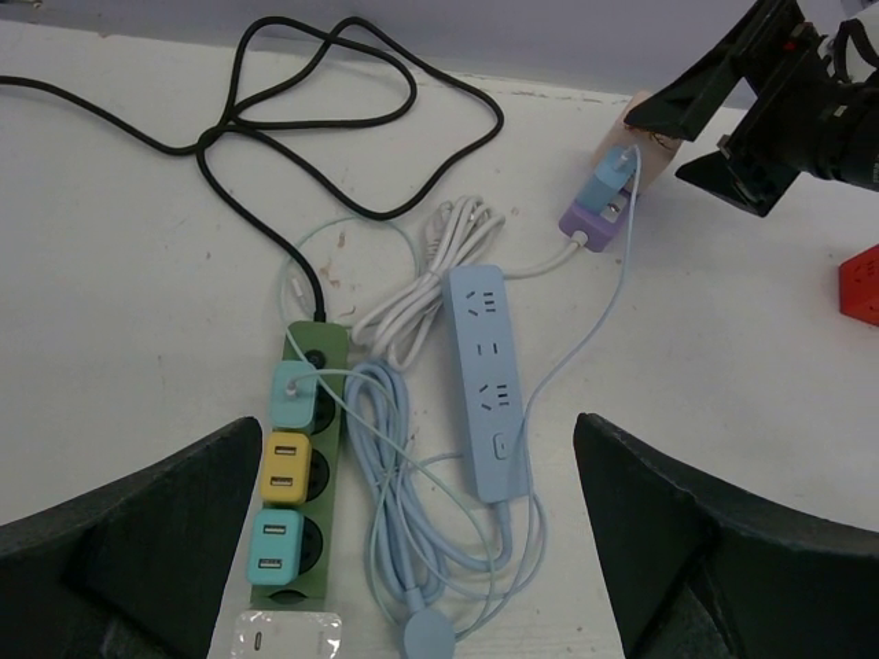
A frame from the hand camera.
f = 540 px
Question: Would the red cube seen at (859, 273) have to move rightward in the picture to reach its centre?
Answer: no

Question: If the red cube seen at (859, 273) got shoved toward the green power strip seen at (322, 342), would it move to the right from the camera's view?
Answer: no

Question: With the origin at the blue power strip seen at (474, 288) and x increasing to the left in the image, is the green power strip seen at (322, 342)'s x coordinate positive or negative?
Answer: positive

